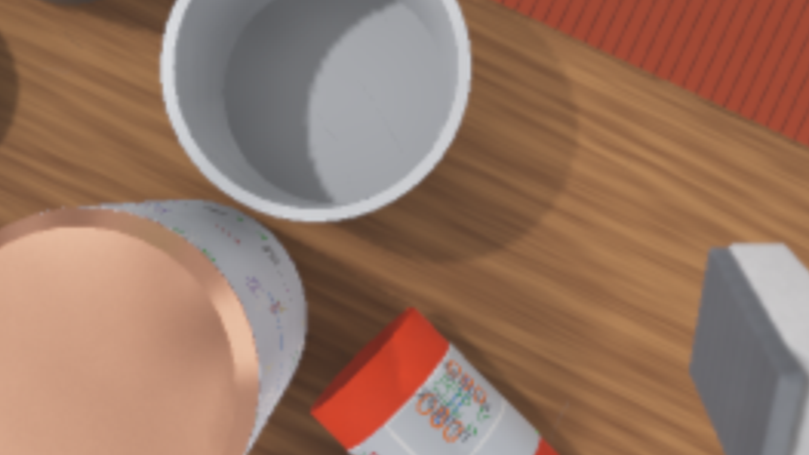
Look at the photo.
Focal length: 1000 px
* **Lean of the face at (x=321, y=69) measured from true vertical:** 90 degrees
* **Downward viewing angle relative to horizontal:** 88 degrees
